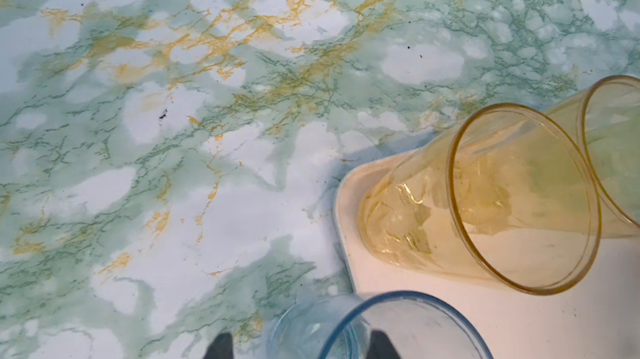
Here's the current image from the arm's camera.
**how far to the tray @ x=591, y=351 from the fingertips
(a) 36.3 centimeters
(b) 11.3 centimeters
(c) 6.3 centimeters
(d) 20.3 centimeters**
a

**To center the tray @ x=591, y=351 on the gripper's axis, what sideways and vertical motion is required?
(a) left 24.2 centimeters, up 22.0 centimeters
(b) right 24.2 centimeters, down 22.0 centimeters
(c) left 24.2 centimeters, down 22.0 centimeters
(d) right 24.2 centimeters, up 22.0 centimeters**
b

